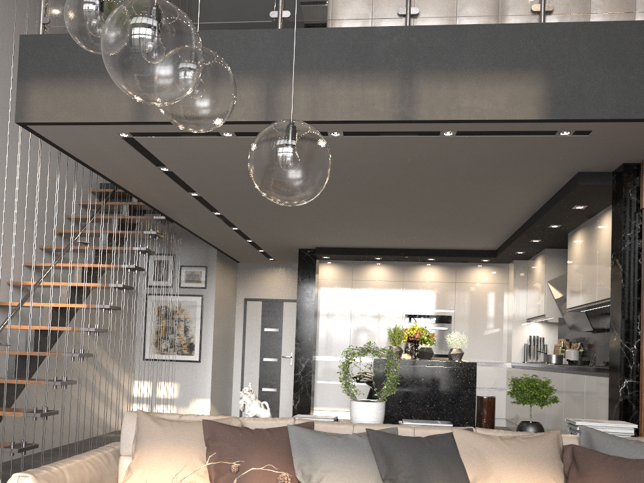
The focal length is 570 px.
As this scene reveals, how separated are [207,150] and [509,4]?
224 centimetres

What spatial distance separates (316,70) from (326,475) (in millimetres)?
2510

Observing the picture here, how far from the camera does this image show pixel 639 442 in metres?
2.61

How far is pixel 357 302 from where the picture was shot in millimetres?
8234

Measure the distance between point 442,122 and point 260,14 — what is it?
1407mm

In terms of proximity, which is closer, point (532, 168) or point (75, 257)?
point (532, 168)

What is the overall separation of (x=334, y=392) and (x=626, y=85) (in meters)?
5.64

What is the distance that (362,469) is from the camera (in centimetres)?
258

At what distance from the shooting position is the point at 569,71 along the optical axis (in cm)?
364

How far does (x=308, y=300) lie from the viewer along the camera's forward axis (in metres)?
7.99

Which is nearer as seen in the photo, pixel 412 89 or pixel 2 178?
pixel 412 89

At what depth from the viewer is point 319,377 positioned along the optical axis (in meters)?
8.08

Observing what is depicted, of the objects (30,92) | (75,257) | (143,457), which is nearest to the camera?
(143,457)

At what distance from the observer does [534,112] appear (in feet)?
11.9

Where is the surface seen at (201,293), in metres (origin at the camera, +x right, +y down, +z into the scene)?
(-1.77, 0.77, 8.38)

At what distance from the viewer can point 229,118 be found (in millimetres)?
3831

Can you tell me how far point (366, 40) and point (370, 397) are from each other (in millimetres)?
3285

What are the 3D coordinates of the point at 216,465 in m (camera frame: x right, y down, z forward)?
(-0.52, 1.08, 2.66)

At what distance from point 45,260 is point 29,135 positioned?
50.6 inches

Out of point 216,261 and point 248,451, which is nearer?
point 248,451

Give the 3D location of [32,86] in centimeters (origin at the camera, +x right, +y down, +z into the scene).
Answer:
(-193, -102, 403)

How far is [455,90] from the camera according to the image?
12.1ft

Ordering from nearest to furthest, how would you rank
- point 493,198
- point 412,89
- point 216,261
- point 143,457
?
point 143,457
point 412,89
point 493,198
point 216,261
